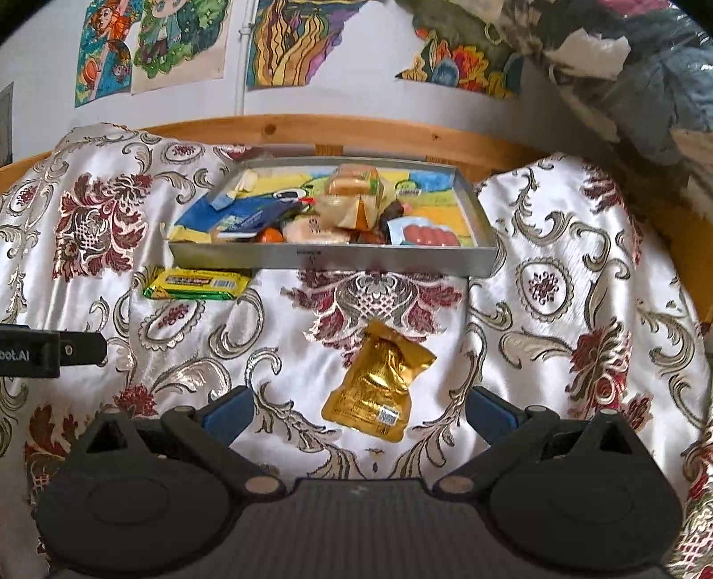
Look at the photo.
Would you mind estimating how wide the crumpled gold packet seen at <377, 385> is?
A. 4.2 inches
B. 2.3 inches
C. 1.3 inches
B. 2.3 inches

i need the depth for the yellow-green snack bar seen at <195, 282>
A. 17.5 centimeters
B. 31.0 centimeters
B. 31.0 centimeters

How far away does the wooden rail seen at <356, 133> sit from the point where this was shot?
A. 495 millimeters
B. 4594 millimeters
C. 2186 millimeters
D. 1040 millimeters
A. 495 millimeters

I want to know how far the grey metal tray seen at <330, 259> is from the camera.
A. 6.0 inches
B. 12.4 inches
B. 12.4 inches

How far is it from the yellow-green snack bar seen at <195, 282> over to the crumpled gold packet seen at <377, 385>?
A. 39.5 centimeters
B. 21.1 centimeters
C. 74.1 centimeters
B. 21.1 centimeters

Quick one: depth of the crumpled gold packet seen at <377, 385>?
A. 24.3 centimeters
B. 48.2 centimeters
A. 24.3 centimeters

